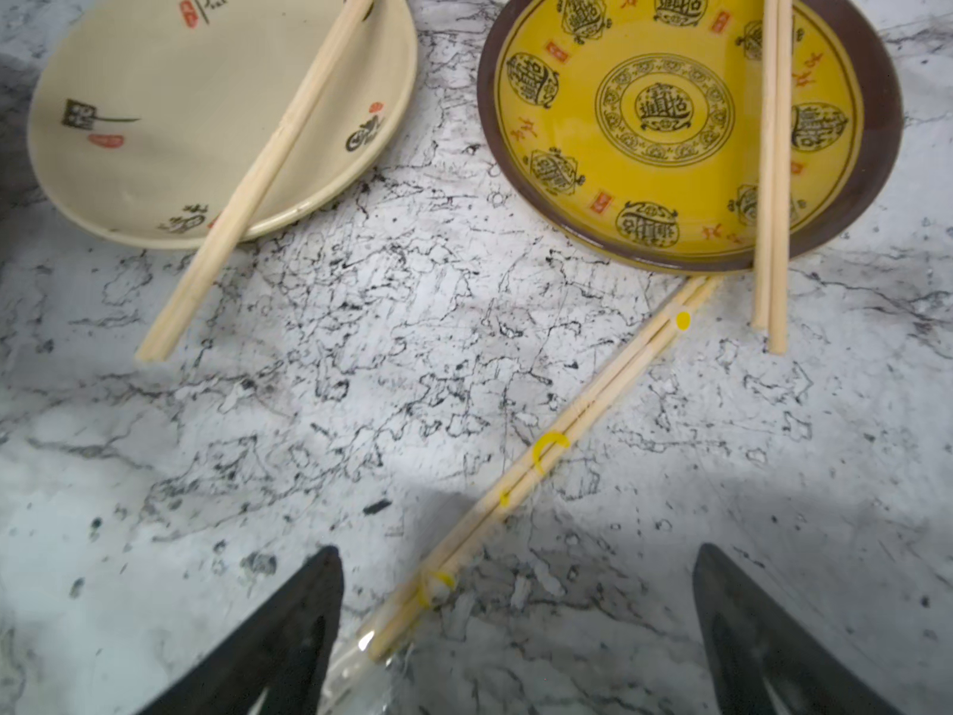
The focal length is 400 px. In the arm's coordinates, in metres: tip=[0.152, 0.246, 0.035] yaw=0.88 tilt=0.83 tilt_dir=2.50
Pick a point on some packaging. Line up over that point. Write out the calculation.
Packaging: at (348, 675)
Where the gripper would land: (526, 561)
Error right in the image ≈ -0.050 m
Error up in the image ≈ -0.027 m
Image right, in the arm's axes = (cos(yaw), sin(yaw)) = (cos(0.88), sin(0.88)) = (0.637, 0.771)
Image up, in the arm's axes = (-sin(yaw), cos(yaw)) = (-0.771, 0.637)
Move = error right · image right + error up · image up = -0.050 · (0.637, 0.771) + (-0.027) · (-0.771, 0.637) = (-0.011, -0.056) m
New position = tip + move = (0.152, 0.246) + (-0.011, -0.056) = (0.141, 0.190) m
Distance to move = √((-0.011)² + (-0.056)²) = 0.057 m
Lined up before moving (within 0.02 m)? 0.057 ≥ 0.02, so no
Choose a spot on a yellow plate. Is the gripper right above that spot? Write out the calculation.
Yellow plate: at (642, 256)
Where the gripper would land: (526, 561)
Error right in the image ≈ 0.039 m
Error up in the image ≈ 0.087 m
Image right, in the arm's axes = (cos(yaw), sin(yaw)) = (cos(0.88), sin(0.88)) = (0.637, 0.771)
Image up, in the arm's axes = (-sin(yaw), cos(yaw)) = (-0.771, 0.637)
Move = error right · image right + error up · image up = 0.039 · (0.637, 0.771) + 0.087 · (-0.771, 0.637) = (-0.042, 0.085) m
New position = tip + move = (0.152, 0.246) + (-0.042, 0.085) = (0.110, 0.331) m
Distance to move = √((-0.042)² + 0.085²) = 0.095 m
Lined up (within 0.02 m)? 0.095 ≥ 0.02, so no
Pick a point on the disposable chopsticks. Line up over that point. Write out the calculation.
Disposable chopsticks: at (536, 458)
Where the gripper would land: (526, 561)
Error right in the image ≈ 0.004 m
Error up in the image ≈ 0.028 m
Image right, in the arm's axes = (cos(yaw), sin(yaw)) = (cos(0.88), sin(0.88)) = (0.637, 0.771)
Image up, in the arm's axes = (-sin(yaw), cos(yaw)) = (-0.771, 0.637)
Move = error right · image right + error up · image up = 0.004 · (0.637, 0.771) + 0.028 · (-0.771, 0.637) = (-0.019, 0.021) m
New position = tip + move = (0.152, 0.246) + (-0.019, 0.021) = (0.133, 0.267) m
Distance to move = √((-0.019)² + 0.021²) = 0.028 m
Lined up before moving (within 0.02 m)? 0.028 ≥ 0.02, so no
